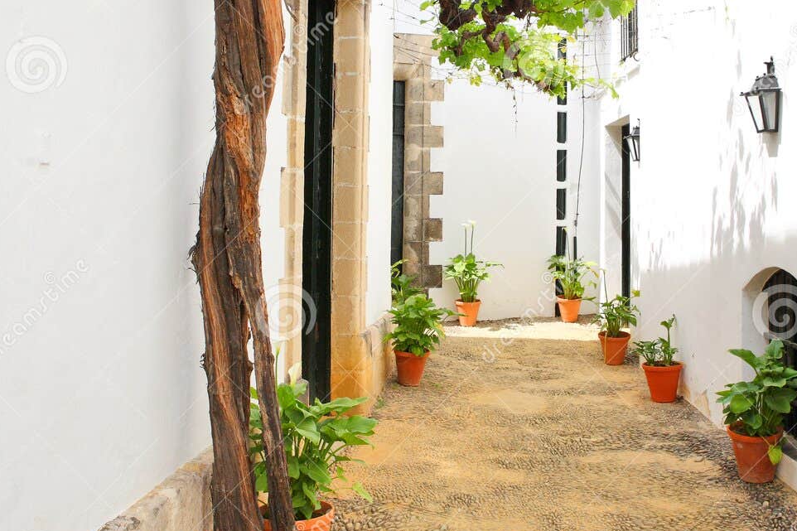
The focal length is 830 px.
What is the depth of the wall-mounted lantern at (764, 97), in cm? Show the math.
Opposite edges: (771, 58), (768, 135)
Real span: about 37.1 cm
Apparent span = sqrt((771 - 768)^2 + (135 - 58)^2) = 77 px
Distance = focal length * real span / apparent span = 830 * 37.1 / 77 = 399.9 cm
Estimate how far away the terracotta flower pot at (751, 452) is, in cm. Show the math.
Opposite edges: (728, 427), (771, 482)
Real span: about 33.1 cm
Apparent span = sqrt((771 - 728)^2 + (482 - 427)^2) = 70 px
Distance = focal length * real span / apparent span = 830 * 33.1 / 70 = 392.5 cm
